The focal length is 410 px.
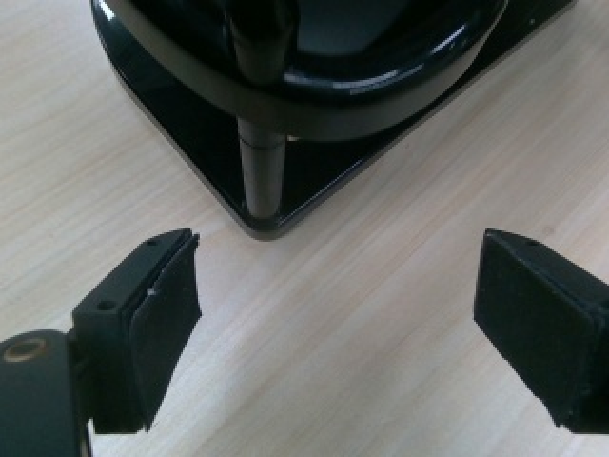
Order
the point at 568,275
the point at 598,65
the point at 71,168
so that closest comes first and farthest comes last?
the point at 568,275 → the point at 71,168 → the point at 598,65

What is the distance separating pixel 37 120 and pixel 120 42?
5.8 centimetres

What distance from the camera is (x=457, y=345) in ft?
0.623

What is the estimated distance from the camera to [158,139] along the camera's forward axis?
8.16 inches

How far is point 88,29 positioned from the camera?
0.223 m

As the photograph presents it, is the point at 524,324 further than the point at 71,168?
No

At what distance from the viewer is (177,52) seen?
9.7 cm

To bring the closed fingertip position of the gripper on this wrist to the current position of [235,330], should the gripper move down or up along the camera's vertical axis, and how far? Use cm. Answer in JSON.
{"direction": "down", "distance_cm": 3.7}

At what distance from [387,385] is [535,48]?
8.60 inches

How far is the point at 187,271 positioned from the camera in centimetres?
9.4

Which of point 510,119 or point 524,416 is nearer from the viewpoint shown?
point 524,416

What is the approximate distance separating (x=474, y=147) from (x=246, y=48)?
0.561 ft

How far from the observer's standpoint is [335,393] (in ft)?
0.584

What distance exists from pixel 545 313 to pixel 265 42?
0.257 ft

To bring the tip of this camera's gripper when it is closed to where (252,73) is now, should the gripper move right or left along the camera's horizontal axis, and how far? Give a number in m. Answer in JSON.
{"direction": "left", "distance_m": 0.020}

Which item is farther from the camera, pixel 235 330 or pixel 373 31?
pixel 235 330

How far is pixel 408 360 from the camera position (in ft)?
0.608

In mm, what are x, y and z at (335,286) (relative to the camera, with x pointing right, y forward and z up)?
(15, 193, -27)

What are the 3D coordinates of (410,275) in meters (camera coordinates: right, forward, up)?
(0.050, 0.199, -0.022)

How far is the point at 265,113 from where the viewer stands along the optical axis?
106 mm

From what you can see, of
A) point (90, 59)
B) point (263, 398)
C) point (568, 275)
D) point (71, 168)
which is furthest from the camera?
point (90, 59)

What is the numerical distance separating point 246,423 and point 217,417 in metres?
0.012

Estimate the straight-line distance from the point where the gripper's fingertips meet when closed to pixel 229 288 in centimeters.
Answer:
8.7

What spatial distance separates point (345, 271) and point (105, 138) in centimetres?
13.6

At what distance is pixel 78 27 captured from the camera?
22.3cm

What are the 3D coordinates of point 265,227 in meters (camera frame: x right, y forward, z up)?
(-0.018, 0.187, 0.000)

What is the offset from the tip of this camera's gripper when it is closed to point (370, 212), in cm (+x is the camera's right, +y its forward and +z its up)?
(2.5, 9.3, 1.6)
